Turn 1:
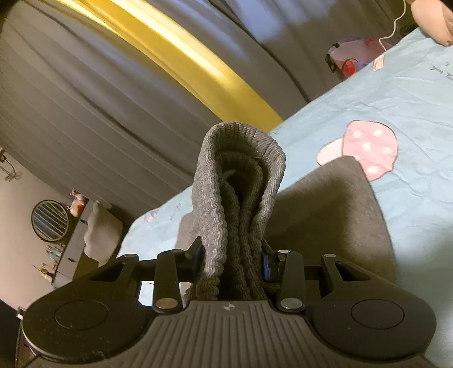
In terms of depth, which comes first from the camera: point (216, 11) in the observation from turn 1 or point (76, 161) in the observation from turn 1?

point (216, 11) in the observation from turn 1

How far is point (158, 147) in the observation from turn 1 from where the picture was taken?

1166 millimeters

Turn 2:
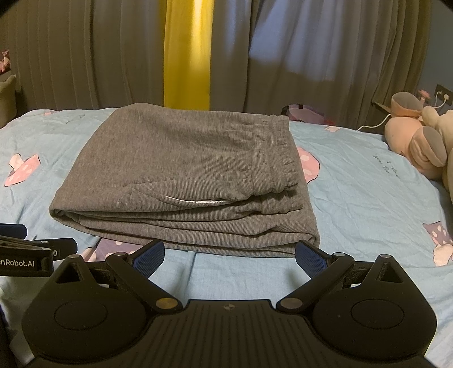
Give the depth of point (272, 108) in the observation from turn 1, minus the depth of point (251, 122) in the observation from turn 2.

745 millimeters

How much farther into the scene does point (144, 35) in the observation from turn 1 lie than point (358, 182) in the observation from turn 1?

534 millimeters

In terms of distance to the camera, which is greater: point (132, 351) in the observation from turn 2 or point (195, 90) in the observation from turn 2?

point (195, 90) in the observation from turn 2

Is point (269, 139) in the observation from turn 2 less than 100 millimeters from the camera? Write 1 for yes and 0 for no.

0

